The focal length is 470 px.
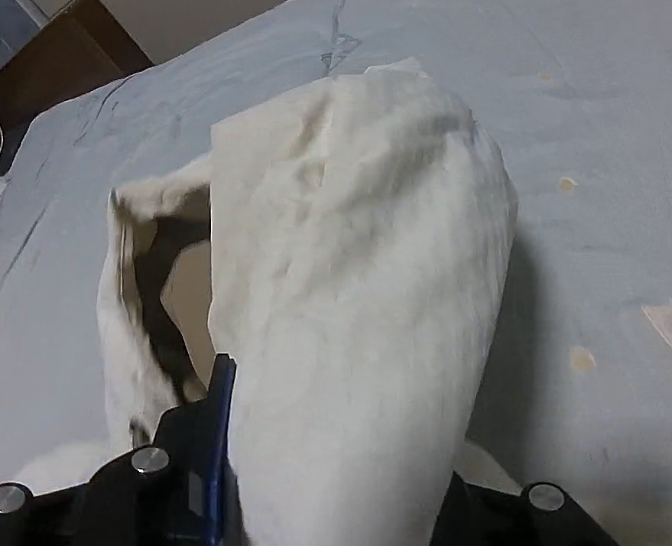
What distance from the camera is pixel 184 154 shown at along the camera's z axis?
50.1cm

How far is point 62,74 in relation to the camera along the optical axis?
88.2 cm

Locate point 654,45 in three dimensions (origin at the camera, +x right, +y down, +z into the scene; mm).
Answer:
(254, -169, 274)

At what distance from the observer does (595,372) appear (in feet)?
0.654

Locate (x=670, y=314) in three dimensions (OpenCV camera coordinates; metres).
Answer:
(0.168, 0.022, 0.193)

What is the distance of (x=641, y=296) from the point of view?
20.6 centimetres

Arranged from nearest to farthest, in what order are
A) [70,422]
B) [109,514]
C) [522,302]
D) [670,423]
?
[109,514], [670,423], [522,302], [70,422]

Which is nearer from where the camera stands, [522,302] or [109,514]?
[109,514]

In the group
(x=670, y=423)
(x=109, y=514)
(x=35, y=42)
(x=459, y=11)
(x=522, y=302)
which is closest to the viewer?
(x=109, y=514)

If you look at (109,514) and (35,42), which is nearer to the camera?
(109,514)

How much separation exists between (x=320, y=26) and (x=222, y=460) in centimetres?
57.0

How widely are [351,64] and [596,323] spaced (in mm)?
364

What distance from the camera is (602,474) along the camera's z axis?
0.171 metres

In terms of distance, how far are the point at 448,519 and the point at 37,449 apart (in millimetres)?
412

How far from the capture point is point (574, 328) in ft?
0.710

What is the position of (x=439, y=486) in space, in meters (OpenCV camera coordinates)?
(0.018, 0.036, 0.073)

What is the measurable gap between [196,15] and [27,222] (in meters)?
0.860

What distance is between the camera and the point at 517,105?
323 mm

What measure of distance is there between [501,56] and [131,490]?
1.331ft

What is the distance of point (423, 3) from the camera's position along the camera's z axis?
1.501ft

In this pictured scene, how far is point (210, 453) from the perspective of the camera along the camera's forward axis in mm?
79
